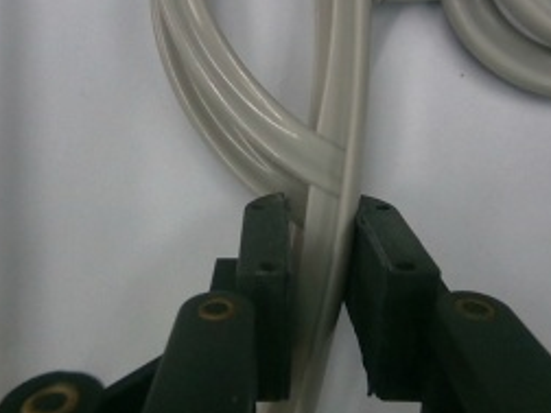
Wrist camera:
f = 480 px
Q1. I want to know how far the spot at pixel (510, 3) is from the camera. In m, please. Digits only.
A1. 0.090

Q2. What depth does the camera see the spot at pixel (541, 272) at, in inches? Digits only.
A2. 4.6

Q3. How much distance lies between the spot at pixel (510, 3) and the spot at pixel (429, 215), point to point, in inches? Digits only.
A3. 2.0

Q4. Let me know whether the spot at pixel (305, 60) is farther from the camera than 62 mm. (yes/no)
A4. yes

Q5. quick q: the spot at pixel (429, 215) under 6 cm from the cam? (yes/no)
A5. no

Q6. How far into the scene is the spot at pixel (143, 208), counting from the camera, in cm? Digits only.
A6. 12.3

